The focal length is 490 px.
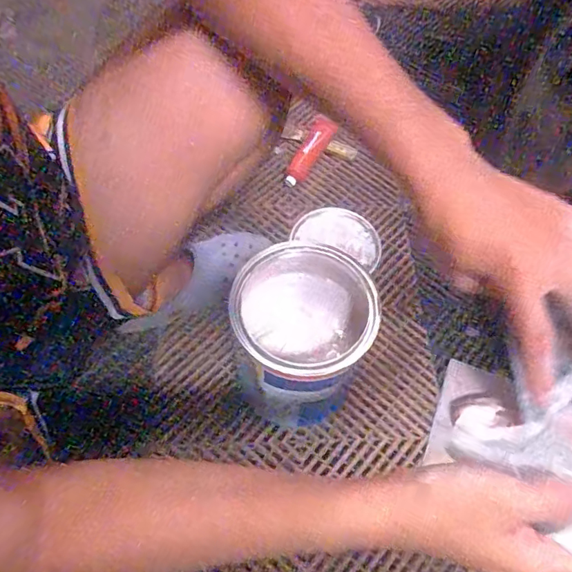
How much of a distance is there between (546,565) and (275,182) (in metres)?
0.716

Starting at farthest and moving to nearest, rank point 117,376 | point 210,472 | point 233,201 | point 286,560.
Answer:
point 233,201 > point 117,376 > point 286,560 > point 210,472

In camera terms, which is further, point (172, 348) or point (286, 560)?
point (172, 348)

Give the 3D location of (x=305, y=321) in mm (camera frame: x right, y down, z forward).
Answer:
(25, 45, 620)

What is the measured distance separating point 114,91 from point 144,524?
37.3 centimetres

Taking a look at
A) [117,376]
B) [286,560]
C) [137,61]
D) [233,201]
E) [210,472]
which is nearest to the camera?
[210,472]

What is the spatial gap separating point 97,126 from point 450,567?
0.639m

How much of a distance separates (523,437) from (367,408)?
365mm

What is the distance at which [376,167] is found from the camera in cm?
88.1

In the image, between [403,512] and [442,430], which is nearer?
[403,512]

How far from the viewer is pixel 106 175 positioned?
0.496 meters

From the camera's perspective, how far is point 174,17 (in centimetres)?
40.2

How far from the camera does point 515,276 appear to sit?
28.7 cm

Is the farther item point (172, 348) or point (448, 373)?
point (172, 348)

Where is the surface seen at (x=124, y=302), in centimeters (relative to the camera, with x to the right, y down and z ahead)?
(-17.6, 1.8, 52.8)

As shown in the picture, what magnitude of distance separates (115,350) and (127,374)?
0.127 feet

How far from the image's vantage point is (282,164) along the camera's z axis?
35.42 inches

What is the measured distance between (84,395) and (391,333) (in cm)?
44.5

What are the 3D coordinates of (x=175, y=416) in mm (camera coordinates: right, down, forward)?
(-151, 178, 662)

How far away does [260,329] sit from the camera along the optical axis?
2.009ft

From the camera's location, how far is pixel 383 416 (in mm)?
676

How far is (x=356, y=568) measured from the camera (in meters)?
0.586

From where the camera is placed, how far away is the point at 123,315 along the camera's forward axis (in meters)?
0.528
